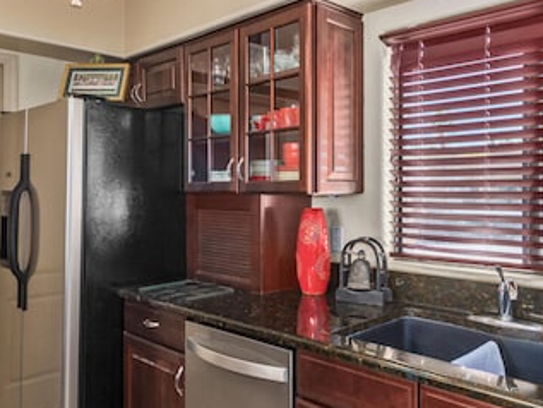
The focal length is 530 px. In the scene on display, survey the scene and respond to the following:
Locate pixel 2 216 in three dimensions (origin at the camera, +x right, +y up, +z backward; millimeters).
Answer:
(-1462, -66, -3140)

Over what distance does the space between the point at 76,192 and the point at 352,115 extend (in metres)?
1.27

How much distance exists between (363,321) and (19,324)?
1902mm

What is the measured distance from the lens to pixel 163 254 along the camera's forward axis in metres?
2.79

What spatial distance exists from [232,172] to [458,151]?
1.00 meters

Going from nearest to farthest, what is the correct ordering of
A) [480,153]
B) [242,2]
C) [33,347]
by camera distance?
[480,153] < [242,2] < [33,347]

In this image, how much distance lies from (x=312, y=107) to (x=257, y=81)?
34 centimetres

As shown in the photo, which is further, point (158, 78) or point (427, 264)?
point (158, 78)

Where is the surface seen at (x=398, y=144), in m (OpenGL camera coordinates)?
(0.55, 0.25, -2.21)

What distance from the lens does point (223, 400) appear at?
1993 millimetres

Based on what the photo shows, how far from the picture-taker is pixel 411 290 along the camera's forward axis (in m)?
2.12

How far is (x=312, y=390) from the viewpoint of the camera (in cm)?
167

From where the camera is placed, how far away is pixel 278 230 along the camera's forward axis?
245cm

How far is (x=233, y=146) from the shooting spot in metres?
2.39

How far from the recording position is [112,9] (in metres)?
3.14

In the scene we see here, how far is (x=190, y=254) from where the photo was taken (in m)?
2.83

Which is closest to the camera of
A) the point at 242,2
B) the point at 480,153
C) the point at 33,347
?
the point at 480,153

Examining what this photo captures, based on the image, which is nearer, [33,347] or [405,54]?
[405,54]

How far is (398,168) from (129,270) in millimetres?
1384

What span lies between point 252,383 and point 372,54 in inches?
56.2

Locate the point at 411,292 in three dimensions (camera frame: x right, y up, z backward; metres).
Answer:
(0.58, -0.36, -2.12)

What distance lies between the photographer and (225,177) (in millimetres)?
2471
